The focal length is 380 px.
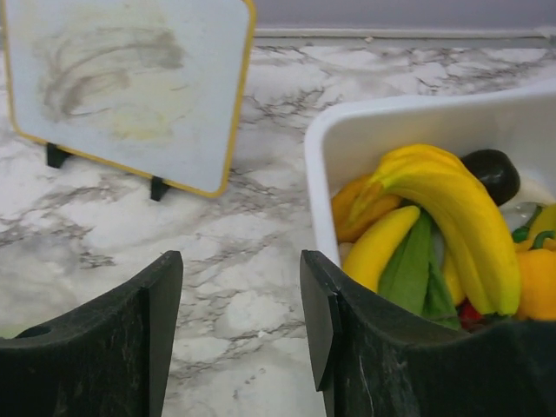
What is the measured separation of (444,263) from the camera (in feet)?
1.28

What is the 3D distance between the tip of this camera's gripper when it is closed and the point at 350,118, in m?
0.22

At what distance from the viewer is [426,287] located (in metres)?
0.36

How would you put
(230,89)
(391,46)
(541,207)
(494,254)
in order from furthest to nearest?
1. (391,46)
2. (541,207)
3. (230,89)
4. (494,254)

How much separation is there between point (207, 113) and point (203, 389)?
28.9 centimetres

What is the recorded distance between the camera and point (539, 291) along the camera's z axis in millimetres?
328

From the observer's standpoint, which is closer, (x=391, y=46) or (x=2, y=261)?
(x=2, y=261)

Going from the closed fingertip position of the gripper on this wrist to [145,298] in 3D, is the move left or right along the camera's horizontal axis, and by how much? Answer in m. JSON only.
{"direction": "left", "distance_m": 0.021}

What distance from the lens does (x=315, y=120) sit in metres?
0.33

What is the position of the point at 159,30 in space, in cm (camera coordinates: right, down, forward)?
(-12.0, -17.9, 37.3)

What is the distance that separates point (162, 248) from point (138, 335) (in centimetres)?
36.2

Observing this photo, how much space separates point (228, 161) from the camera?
40.9cm

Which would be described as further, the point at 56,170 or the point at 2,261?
the point at 56,170

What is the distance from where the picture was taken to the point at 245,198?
458mm

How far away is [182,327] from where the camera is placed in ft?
1.33

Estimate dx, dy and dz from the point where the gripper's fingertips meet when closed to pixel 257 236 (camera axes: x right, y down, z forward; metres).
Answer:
(-0.010, 0.014, 0.292)

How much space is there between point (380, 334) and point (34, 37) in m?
0.50

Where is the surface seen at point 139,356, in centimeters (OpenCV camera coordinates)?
(-3.5, 3.7, 9.2)

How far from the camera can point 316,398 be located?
38.2 centimetres

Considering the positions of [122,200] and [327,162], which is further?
[122,200]

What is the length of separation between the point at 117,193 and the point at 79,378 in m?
0.44

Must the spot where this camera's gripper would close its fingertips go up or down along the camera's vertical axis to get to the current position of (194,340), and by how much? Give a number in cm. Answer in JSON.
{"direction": "down", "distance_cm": 12.3}

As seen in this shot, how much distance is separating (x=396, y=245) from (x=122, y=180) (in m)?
0.34

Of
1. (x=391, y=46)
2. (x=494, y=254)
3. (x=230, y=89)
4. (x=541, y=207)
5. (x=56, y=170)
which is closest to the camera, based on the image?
(x=494, y=254)

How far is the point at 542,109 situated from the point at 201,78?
0.32m

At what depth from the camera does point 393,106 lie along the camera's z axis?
1.075ft

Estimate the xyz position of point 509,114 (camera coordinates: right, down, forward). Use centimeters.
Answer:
(21.1, -8.6, 35.2)
